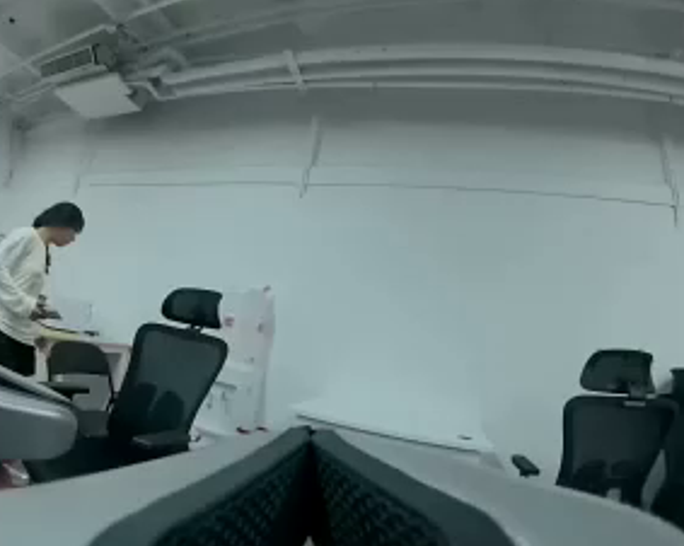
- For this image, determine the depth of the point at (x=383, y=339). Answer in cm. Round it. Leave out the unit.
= 201
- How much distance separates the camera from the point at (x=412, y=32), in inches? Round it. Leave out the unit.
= 91
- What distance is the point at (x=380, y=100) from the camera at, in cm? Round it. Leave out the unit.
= 238
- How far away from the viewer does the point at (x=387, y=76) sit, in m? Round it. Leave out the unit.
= 1.96
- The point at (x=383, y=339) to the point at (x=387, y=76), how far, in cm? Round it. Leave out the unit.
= 151
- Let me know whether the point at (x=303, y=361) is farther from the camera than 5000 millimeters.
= No.
